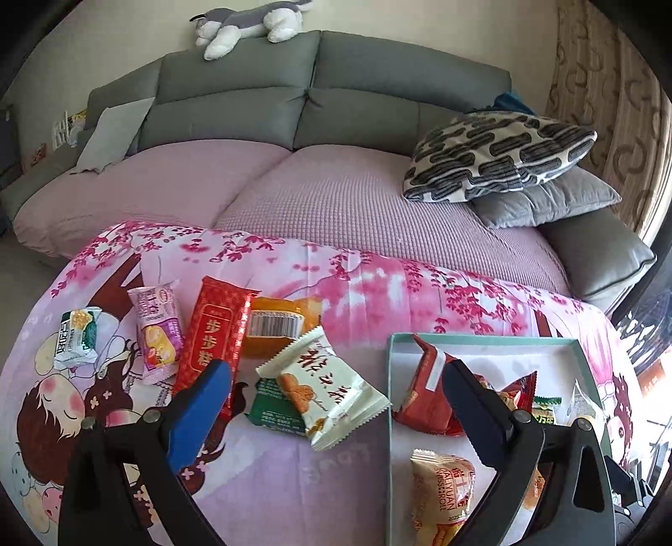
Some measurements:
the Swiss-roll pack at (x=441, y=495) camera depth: 0.12 meters
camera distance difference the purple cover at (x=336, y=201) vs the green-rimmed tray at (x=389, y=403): 0.26 meters
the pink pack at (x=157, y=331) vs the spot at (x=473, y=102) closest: The pink pack at (x=157, y=331)
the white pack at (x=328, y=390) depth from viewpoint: 0.17 meters
